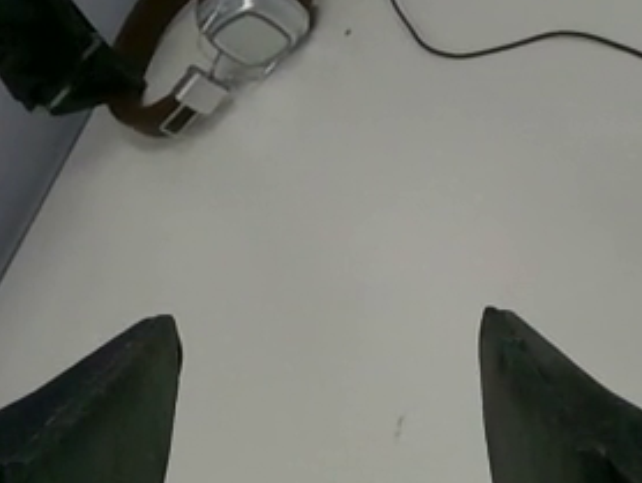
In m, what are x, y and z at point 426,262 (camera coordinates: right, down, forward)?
(0.057, 0.011, 0.493)

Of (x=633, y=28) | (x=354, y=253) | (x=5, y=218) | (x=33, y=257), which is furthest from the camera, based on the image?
(x=5, y=218)

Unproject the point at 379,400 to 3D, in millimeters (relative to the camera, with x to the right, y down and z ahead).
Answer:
(31, 82, 474)

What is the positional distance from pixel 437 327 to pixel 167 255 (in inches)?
9.35

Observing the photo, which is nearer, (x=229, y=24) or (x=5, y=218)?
(x=229, y=24)

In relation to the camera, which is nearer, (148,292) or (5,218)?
(148,292)

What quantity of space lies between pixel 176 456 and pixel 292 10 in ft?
0.972

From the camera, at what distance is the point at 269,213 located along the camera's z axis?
1.935 feet

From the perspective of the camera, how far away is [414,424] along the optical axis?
45.5 cm

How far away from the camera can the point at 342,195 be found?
55.5 centimetres

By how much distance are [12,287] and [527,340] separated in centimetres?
67.9

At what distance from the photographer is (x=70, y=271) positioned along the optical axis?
2.316ft

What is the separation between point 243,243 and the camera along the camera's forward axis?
0.594m

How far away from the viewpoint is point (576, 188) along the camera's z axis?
0.452 m

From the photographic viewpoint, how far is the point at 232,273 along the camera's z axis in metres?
0.588

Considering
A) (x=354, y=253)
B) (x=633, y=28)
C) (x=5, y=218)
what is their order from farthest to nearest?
(x=5, y=218) → (x=354, y=253) → (x=633, y=28)

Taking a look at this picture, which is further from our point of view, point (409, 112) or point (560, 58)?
point (409, 112)

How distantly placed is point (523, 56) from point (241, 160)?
214mm

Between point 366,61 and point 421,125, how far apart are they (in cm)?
8.0

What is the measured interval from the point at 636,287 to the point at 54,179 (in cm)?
56.6

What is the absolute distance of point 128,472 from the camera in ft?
0.380

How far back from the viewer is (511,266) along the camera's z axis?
45.7 centimetres

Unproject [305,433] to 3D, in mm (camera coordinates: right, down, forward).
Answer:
(-8, 103, 496)
